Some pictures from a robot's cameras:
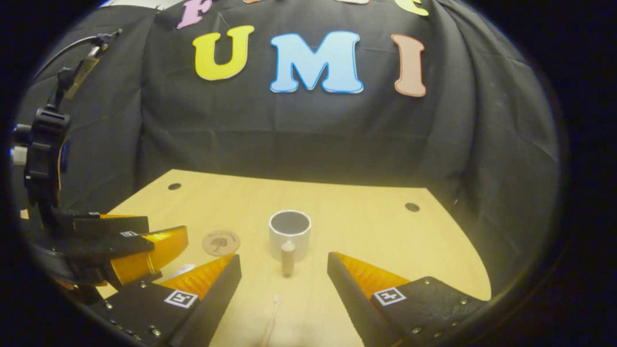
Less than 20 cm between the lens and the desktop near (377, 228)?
No.

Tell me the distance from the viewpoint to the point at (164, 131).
Seen from the camera, the point at (164, 131) lies at a depth of 72.4 cm.

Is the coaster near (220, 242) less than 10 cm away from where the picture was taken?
No.

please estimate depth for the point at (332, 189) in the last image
The estimated depth of the point at (332, 189) in the last image from the camera is 62.0 cm.

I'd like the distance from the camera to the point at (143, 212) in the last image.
Measured from the camera, the point at (143, 212) in the last image is 36.7 cm away.

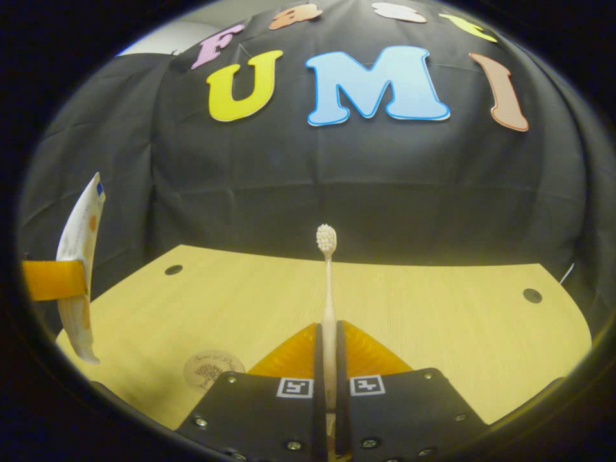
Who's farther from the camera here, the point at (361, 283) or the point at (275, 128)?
Of the two, the point at (361, 283) and the point at (275, 128), the farther is the point at (275, 128).

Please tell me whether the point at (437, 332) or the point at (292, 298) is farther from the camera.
Of the point at (437, 332) and the point at (292, 298), the one farther from the camera is the point at (292, 298).

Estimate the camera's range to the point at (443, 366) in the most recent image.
The range from the camera to the point at (443, 366) in the most recent image is 15.6 cm.

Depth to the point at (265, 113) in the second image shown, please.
The point at (265, 113) in the second image shown has a depth from the camera of 50.3 cm.

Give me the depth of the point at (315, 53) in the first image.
The point at (315, 53) in the first image is at a depth of 55.2 cm.

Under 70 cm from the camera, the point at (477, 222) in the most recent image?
Yes.

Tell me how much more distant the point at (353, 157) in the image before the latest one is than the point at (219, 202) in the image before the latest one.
The extra depth of the point at (353, 157) in the image before the latest one over the point at (219, 202) in the image before the latest one is 21.2 cm.

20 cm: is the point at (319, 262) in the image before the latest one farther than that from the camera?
Yes.

